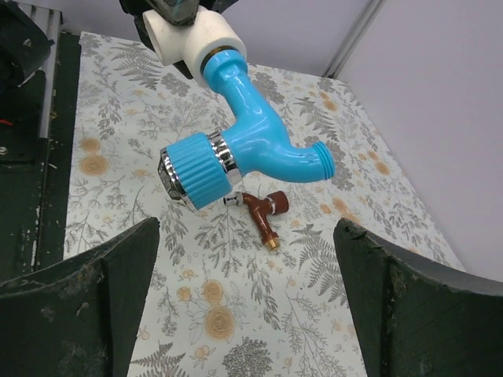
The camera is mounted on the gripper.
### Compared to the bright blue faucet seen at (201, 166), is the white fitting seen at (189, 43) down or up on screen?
up

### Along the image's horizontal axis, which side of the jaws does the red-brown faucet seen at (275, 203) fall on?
right

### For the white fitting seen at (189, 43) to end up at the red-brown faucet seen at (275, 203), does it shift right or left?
right

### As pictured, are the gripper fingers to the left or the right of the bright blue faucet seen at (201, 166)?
right

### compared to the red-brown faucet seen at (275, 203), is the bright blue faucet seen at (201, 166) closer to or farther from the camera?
closer

